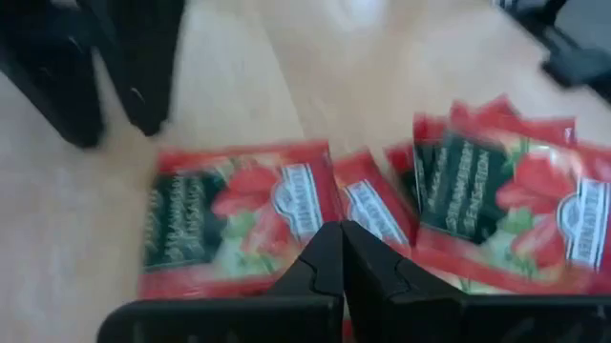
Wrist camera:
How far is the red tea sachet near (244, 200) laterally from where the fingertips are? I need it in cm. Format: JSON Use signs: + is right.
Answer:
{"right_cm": -3.8}
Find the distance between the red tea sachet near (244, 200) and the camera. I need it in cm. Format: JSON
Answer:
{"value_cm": 13.5}
